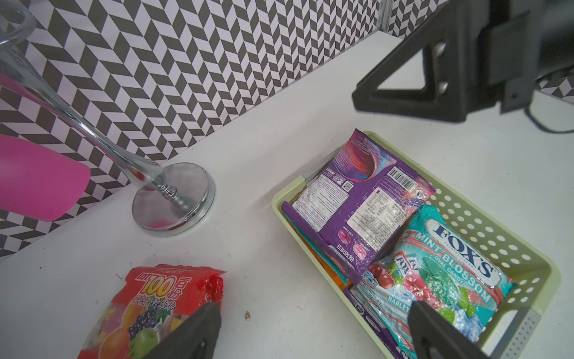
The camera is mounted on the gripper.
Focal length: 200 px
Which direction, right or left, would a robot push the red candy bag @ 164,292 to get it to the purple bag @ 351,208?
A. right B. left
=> A
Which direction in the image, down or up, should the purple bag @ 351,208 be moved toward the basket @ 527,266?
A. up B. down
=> B
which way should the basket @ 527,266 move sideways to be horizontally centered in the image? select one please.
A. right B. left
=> B
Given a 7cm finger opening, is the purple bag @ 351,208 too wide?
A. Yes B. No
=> A
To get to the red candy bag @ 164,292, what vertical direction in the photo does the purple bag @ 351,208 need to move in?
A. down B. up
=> A
